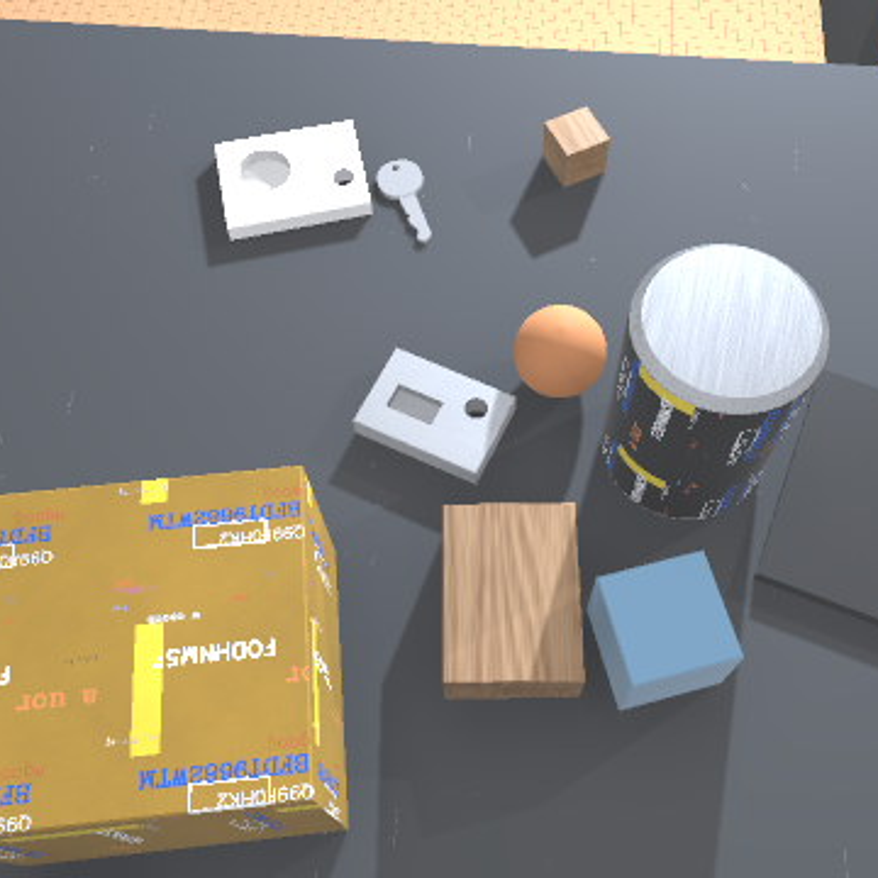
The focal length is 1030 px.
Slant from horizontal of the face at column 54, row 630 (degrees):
0 deg
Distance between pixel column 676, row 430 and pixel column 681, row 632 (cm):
7.8 cm
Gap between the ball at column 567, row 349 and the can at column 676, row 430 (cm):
1.0 cm
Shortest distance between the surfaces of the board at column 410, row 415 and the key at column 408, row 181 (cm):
7.0 cm
